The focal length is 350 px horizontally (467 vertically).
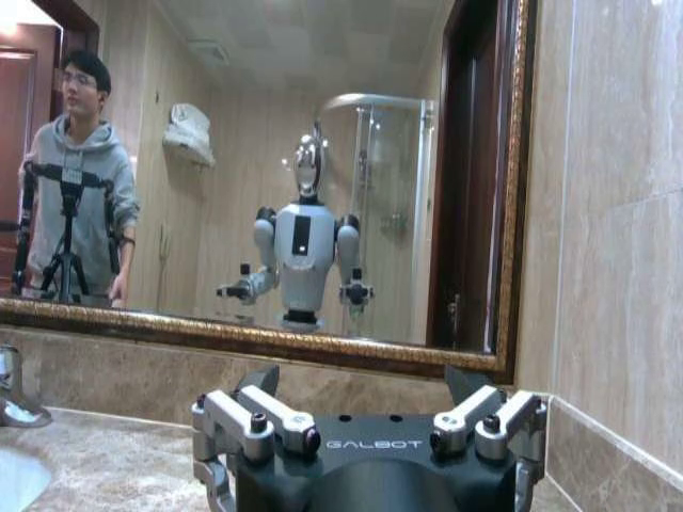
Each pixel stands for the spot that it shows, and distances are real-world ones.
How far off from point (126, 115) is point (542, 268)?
2.479 meters

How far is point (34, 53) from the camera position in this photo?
6.967 ft

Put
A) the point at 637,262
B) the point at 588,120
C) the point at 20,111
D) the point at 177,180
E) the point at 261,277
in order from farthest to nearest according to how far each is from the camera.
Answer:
the point at 177,180 → the point at 20,111 → the point at 261,277 → the point at 588,120 → the point at 637,262

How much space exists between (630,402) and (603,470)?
0.346 feet

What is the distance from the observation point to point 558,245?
2.460ft

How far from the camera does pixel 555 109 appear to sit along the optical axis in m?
0.750

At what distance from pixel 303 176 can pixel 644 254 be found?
1186 mm

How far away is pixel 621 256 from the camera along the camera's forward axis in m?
0.565

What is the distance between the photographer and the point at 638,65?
0.546m

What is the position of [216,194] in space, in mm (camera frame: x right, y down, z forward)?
(-1194, -491, 3261)

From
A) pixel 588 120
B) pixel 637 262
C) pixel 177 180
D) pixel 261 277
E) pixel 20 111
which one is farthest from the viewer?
pixel 177 180

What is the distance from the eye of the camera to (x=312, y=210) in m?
1.624

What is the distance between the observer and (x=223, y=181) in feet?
10.739

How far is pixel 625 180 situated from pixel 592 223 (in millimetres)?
95

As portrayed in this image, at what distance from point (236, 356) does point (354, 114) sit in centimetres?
210.1

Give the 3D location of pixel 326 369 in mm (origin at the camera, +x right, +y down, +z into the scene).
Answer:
(-38, 171, 757)

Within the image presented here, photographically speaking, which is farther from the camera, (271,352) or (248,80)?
(248,80)

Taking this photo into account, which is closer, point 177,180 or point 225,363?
point 225,363

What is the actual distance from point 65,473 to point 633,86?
104.2 centimetres

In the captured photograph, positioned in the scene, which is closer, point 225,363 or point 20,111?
point 225,363

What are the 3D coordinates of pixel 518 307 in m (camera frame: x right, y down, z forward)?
(0.377, 0.070, 0.749)

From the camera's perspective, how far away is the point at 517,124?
74.0 centimetres

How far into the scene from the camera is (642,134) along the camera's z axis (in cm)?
53.3
